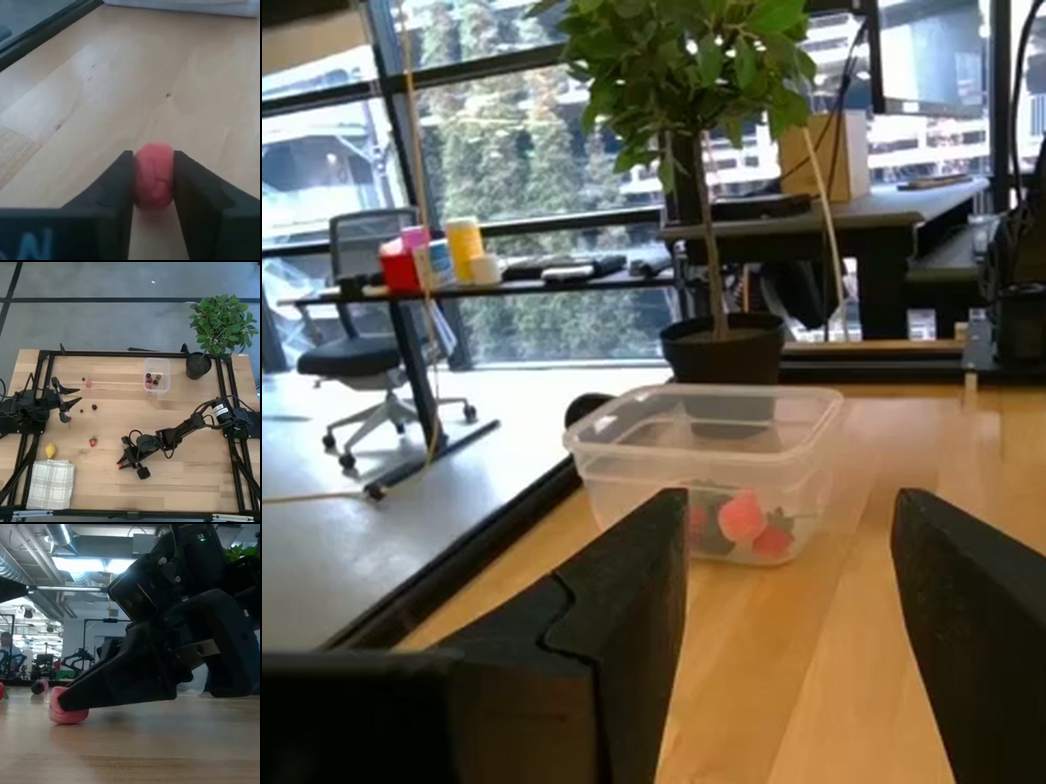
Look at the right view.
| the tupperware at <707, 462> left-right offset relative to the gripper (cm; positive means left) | +2.6 |
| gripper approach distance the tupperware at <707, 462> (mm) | 287 |
